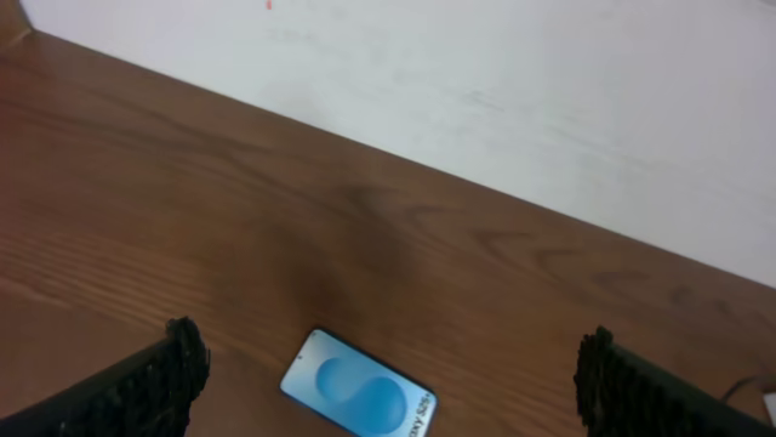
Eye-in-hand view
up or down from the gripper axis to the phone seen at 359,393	Down.
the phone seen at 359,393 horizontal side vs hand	Left.
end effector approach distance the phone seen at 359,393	21.9 cm.
